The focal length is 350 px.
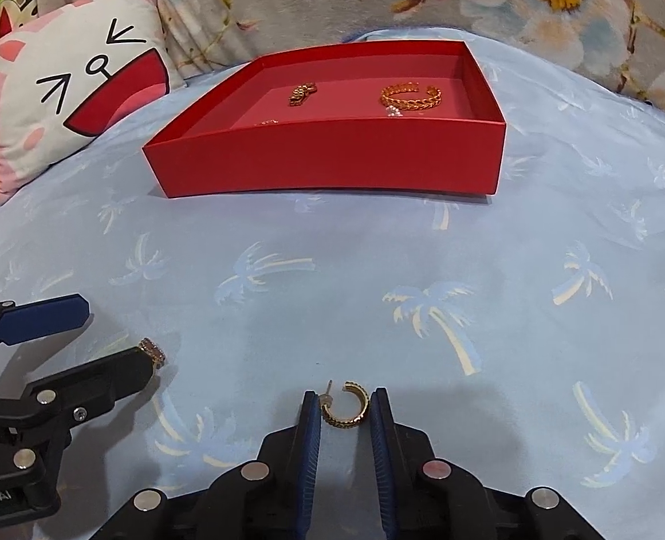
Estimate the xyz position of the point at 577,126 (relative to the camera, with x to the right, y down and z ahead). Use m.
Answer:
(0.236, -0.152, 0.268)

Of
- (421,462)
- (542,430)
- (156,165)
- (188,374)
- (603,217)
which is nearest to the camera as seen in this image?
(421,462)

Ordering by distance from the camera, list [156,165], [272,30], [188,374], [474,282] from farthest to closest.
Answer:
[272,30] > [156,165] > [474,282] > [188,374]

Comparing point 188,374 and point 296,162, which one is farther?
point 296,162

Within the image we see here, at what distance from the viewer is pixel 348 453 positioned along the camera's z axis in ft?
0.361

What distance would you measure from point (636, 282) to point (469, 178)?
4.74 inches

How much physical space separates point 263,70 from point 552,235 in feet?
1.226

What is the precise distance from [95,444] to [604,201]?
34.8cm

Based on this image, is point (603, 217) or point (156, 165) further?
point (156, 165)

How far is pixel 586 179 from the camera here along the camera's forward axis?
228mm

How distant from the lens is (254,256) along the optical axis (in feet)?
0.626

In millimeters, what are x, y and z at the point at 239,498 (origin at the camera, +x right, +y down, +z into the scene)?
(-21, 48, 63)

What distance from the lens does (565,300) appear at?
0.148 m

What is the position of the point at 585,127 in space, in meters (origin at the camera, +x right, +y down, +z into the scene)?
(0.245, -0.151, 0.265)

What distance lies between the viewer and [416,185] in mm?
208

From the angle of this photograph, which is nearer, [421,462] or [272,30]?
[421,462]

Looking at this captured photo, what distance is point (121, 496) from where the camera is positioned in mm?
99

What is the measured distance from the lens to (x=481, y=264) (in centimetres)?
17.1

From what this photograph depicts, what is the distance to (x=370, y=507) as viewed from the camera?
0.095 metres

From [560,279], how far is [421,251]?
0.252 feet

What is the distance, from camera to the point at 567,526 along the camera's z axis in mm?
46

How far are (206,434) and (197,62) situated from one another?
0.672 m

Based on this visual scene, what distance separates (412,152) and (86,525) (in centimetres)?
24.4
